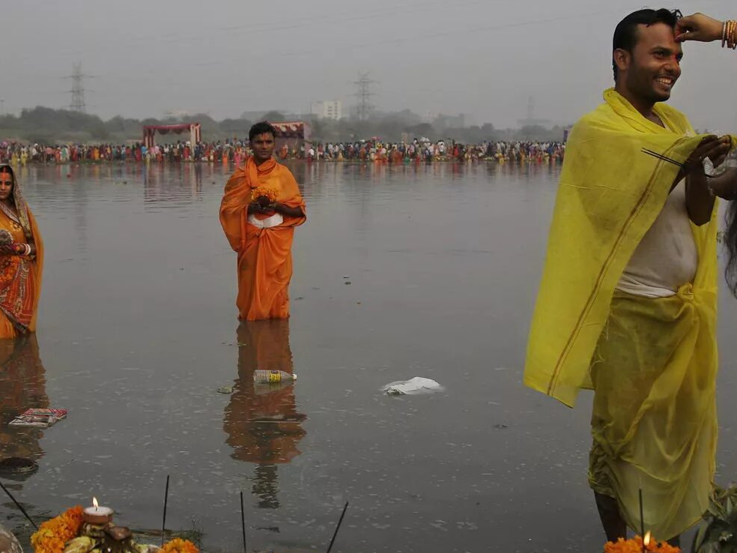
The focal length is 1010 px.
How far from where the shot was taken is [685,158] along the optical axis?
3.85m

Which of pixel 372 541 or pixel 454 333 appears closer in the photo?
pixel 372 541

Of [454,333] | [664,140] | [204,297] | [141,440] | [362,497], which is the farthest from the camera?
[204,297]

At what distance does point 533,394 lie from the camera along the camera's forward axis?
7.04 m

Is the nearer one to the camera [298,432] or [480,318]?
[298,432]

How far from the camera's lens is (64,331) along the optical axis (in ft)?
30.7

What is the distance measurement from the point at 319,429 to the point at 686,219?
2.88 m

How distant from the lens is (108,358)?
8234mm

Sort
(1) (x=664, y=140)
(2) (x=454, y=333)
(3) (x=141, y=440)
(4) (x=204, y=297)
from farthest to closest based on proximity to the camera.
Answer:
(4) (x=204, y=297)
(2) (x=454, y=333)
(3) (x=141, y=440)
(1) (x=664, y=140)

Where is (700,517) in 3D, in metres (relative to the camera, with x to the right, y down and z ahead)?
(1.37, 1.00, 4.19)

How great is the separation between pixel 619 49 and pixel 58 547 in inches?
115

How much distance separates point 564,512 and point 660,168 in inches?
73.1

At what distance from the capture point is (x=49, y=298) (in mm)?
11303

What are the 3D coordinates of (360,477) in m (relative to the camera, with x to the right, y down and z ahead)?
(-0.04, 1.07, 5.34)

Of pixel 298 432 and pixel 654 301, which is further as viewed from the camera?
pixel 298 432

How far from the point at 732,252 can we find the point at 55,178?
39101mm

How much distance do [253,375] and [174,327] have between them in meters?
2.20

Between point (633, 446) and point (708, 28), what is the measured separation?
170cm

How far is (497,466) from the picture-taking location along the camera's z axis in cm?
556

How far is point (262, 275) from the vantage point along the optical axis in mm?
9597

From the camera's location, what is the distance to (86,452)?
5.79m

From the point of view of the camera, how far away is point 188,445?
593 cm

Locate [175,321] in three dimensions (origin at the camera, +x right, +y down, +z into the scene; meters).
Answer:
(-1.91, 0.45, 9.86)
